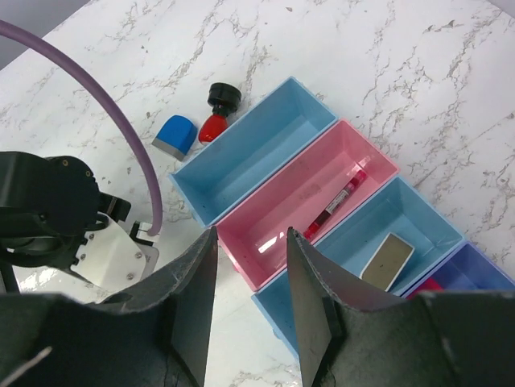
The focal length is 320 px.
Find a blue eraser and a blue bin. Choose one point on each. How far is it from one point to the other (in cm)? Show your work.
Blue eraser: pixel (175, 136), depth ≈ 40.3 cm
Blue bin: pixel (283, 124), depth ≈ 38.3 cm
Gap across the image ≈ 13.7 cm
Depth gap = 40.3 − 38.3 = 2.0 cm
Total distance = √(gap across the image² + depth gap²) = √(13.7² + 2.0²) = 13.8 cm
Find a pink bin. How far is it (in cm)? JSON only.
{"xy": [299, 191], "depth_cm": 36.1}
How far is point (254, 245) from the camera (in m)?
0.357
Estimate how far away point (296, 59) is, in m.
0.415
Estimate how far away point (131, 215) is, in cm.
41.3
